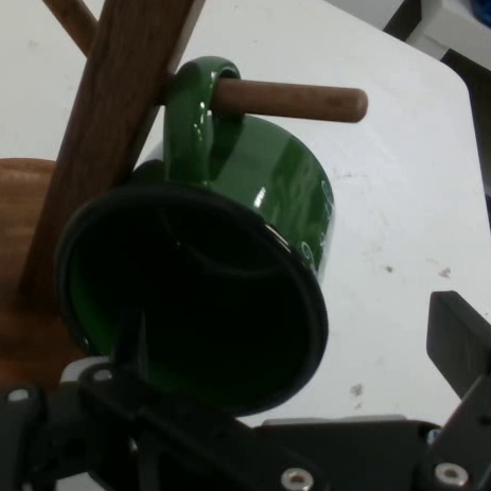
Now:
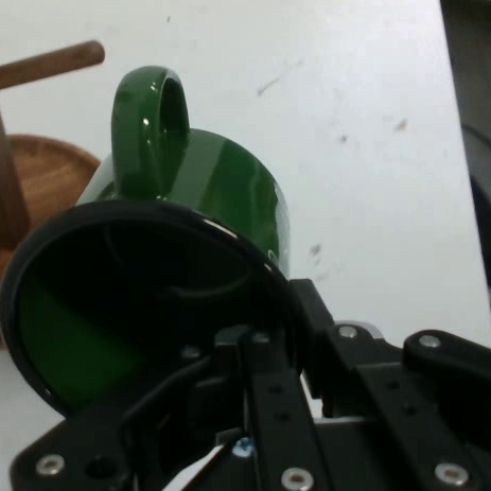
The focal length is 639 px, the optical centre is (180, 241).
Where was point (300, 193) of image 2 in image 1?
[344, 317]
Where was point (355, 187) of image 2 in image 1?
[400, 326]
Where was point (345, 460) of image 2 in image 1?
on the gripper
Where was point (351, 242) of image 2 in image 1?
[395, 390]
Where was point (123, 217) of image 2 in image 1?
moved
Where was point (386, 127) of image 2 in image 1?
[430, 270]
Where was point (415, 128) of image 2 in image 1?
[458, 280]
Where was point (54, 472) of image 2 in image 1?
on the gripper
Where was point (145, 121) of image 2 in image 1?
moved
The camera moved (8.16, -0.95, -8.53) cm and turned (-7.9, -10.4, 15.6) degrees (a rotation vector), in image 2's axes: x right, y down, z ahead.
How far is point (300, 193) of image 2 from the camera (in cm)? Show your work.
Same point in image 1: (344, 317)
Lens distortion: small
Without the rotation = (344, 317) rotated by (7.9, 10.4, -15.6) degrees = (477, 165)
Disparity in x = 477 - 300 = 177 px
Pixels from centre = 477 - 180 = 297 px
Depth = (focal length * move right - pixels from centre * move ahead) / disparity = (639 * 8.16 - 297 * (-8.53)) / 177 = (5214.24 - (-2533.41)) / 177 = 7747.65 / 177 = 43.8 cm
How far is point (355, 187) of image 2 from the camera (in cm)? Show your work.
Same point in image 1: (400, 326)
Lens distortion: small
Without the rotation = (400, 326) rotated by (7.9, 10.4, -15.6) degrees = (542, 158)
Disparity in x = 542 - 355 = 187 px
Pixels from centre = 542 - 180 = 362 px
Depth = (focal length * move right - pixels from centre * move ahead) / disparity = (639 * 8.16 - 362 * (-8.53)) / 187 = (5214.24 - (-3087.86)) / 187 = 8302.1 / 187 = 44.4 cm
